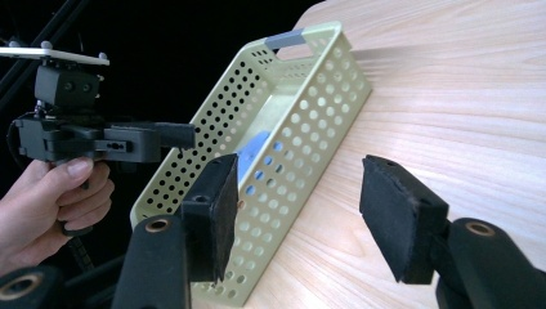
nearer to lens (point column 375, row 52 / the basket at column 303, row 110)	the basket at column 303, row 110
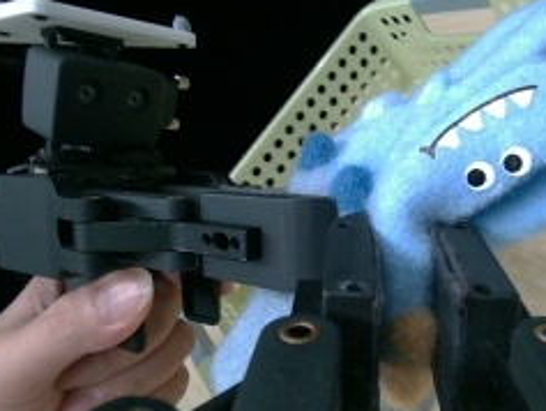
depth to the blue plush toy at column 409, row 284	0.089 m
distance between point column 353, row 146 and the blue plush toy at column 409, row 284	0.054 m
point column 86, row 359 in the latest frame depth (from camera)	0.182 m
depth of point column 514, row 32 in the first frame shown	0.226 m
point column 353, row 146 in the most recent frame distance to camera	0.134 m
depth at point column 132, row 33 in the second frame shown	0.194 m
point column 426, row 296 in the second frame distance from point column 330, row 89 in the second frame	0.367 m
